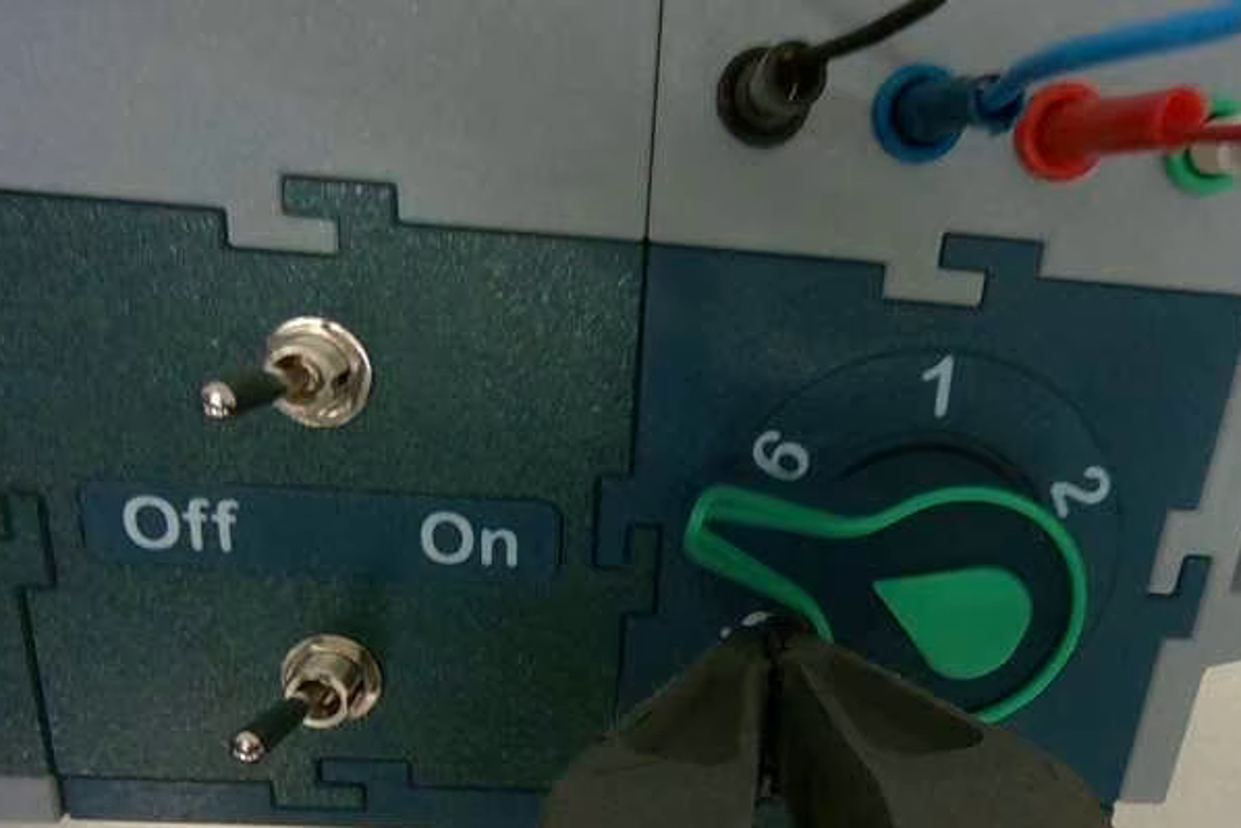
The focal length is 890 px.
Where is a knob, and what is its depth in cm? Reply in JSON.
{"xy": [961, 615], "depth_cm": 13.2}
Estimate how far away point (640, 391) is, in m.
0.140
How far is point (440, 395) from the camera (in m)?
0.138
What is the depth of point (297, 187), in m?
0.127
